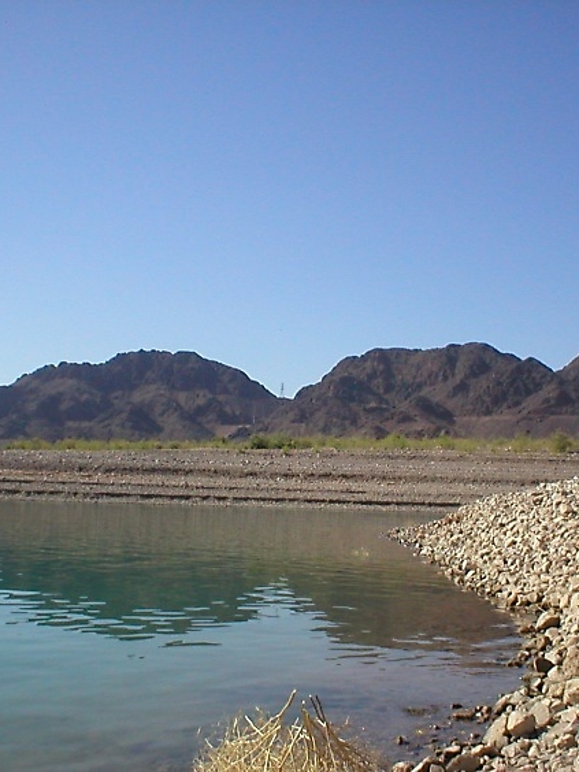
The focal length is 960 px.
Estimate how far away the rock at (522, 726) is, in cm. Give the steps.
Edge pixels: (505, 725), (536, 725)
Physical size ~ 24.9 cm
Apparent size = 536 - 505 = 31 px
Depth = focal length * physical size / apparent size = 960 * 24.9 / 31 = 771.1 cm
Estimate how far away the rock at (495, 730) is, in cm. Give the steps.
Edge pixels: (497, 717), (497, 750)
Physical size ~ 26.0 cm
Apparent size = 750 - 717 = 33 px
Depth = focal length * physical size / apparent size = 960 * 26.0 / 33 = 756.4 cm
